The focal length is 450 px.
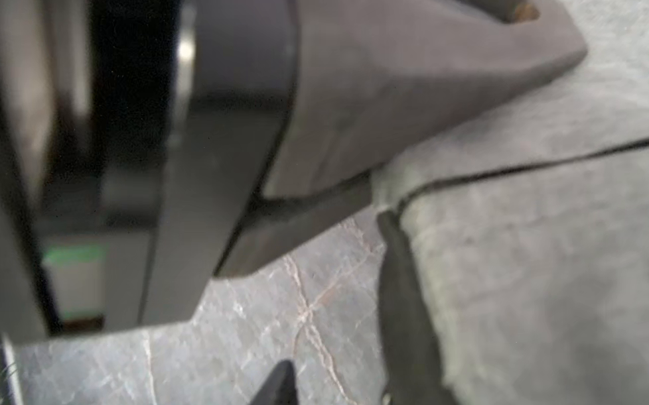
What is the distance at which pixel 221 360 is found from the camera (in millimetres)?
211

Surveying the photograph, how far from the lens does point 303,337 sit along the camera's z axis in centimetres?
20.6

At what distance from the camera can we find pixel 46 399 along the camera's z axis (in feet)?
0.73

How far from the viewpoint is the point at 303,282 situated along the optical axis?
8.53 inches

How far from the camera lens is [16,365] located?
9.17 inches

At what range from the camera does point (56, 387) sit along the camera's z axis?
22.3cm

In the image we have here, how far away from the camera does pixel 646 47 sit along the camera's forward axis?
8.9cm

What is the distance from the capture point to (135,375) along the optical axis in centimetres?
21.7

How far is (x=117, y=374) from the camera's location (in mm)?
220
